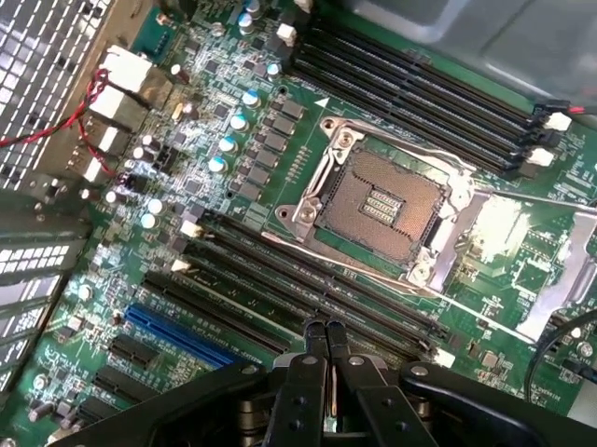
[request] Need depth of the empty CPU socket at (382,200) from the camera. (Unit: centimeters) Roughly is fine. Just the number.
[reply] 20
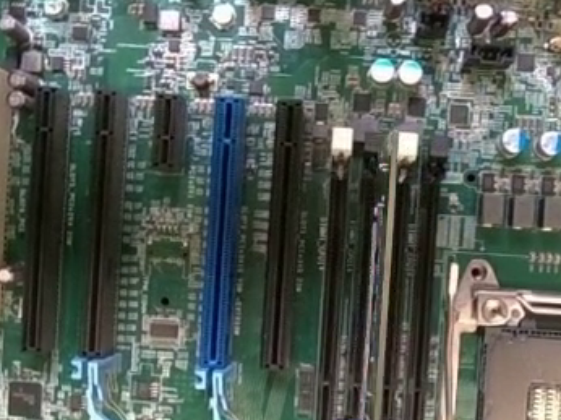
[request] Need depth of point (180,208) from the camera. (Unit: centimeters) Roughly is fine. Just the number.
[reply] 22
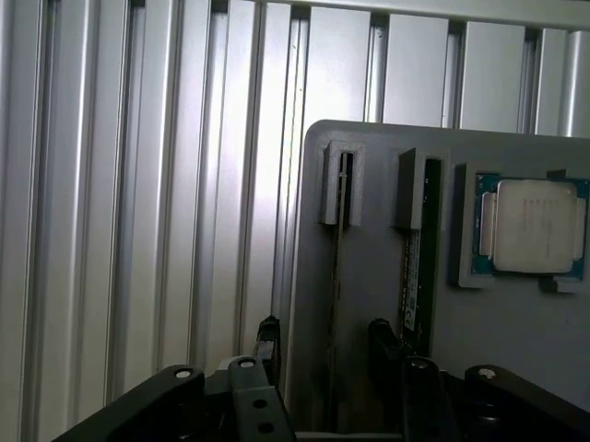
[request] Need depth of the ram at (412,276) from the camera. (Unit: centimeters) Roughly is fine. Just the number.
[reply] 16
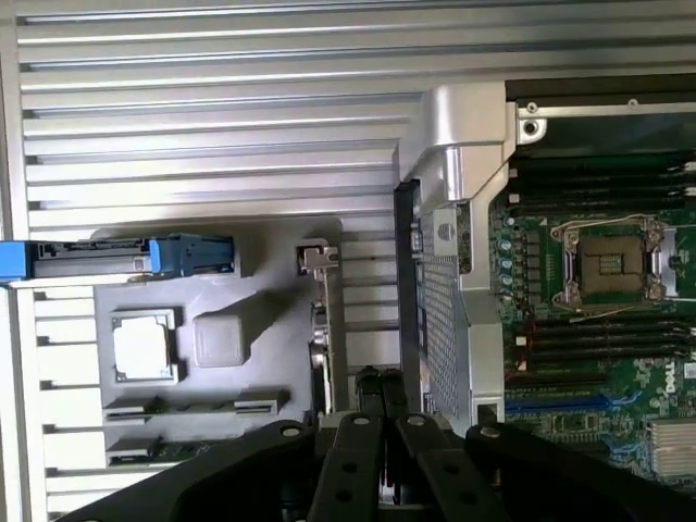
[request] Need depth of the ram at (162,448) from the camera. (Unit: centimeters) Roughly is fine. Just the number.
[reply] 36
